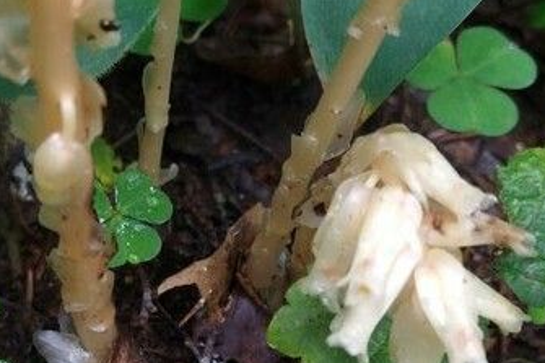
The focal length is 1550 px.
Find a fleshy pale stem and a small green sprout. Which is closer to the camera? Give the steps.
Fleshy pale stem: pixel (69, 118), depth ≈ 22.3 cm
Small green sprout: pixel (475, 82), depth ≈ 33.4 cm
Depths: 22.3 < 33.4
Closer to the camera: fleshy pale stem
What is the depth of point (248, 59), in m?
0.349
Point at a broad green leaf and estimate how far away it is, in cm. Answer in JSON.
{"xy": [431, 0], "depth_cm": 27.8}
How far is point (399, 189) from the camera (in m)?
0.243
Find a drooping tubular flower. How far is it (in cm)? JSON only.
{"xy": [407, 262], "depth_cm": 23.8}
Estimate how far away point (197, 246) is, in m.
0.320
